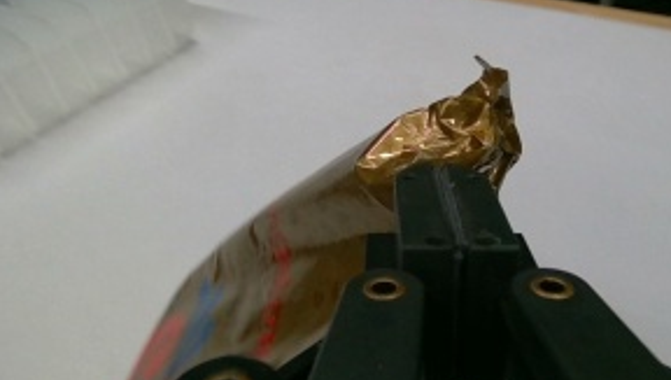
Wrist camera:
The surface at (x=441, y=148) and the surface at (x=492, y=224) differ in depth, and the closer of them is the surface at (x=492, y=224).
For the surface at (x=497, y=257) versus the surface at (x=397, y=148), the deeper object is the surface at (x=397, y=148).
The distance from the camera to the surface at (x=464, y=145) is 13.6 cm.
The segment joining the surface at (x=126, y=294) and the surface at (x=492, y=224) has a length of 22.5 cm.
Relative to the camera, the surface at (x=126, y=294) sits at a depth of 26.4 cm.
